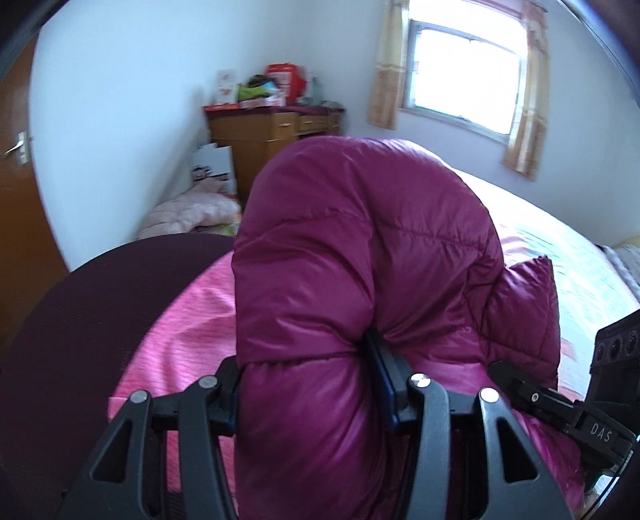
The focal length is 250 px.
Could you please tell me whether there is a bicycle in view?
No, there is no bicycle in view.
Give the range difference of the surface at (347, 124) relative to the wooden dresser located at (260, 135). Answer in inches.
27 in.
Calculate the distance from the surface at (487, 221) to the point located at (180, 332). Answer in inches.
10 in.
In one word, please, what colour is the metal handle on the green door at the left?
Brown; the door isn't green, and its handle is silver.
Along the viewing direction, how far away is the magenta quilted puffer jacket located at (360, 248) (inches)?
4 in.
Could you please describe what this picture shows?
A two-jawed black gripper is at a shiny purple padded garment in a bedroom, with a bed, a curtained window and a wooden piece of furniture behind it.
